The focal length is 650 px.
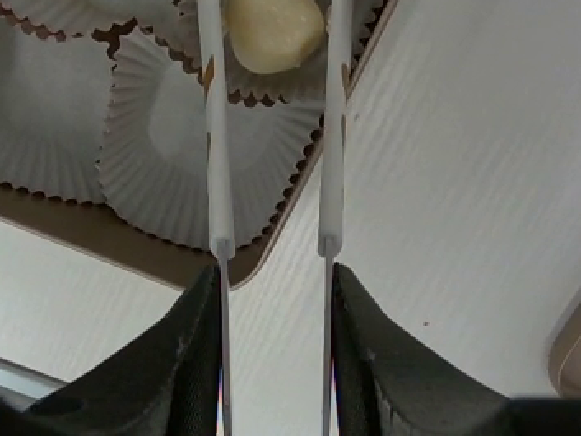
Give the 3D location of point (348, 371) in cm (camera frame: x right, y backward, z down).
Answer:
(0.9, -10.1, 2.4)

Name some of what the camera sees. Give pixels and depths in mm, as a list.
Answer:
- cream chocolate [275, 22]: 193 mm

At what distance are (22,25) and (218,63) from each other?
0.076 metres

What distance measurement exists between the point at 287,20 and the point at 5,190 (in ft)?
0.355

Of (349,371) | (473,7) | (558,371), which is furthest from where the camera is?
(558,371)

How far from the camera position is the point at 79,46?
0.714ft

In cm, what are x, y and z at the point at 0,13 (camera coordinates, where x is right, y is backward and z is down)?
(-9.1, -19.8, -6.4)

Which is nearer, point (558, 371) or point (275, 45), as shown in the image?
point (275, 45)

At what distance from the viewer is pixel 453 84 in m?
0.240

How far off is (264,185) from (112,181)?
52mm

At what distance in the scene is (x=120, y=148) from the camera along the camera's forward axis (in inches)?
8.51

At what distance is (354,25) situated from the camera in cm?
19.6

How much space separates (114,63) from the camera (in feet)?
0.651

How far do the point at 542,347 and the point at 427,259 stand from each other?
69 mm

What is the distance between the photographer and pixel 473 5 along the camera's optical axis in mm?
229

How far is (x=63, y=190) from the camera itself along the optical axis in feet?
0.724

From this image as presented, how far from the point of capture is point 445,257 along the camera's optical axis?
0.266 m

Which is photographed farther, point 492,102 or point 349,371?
point 492,102
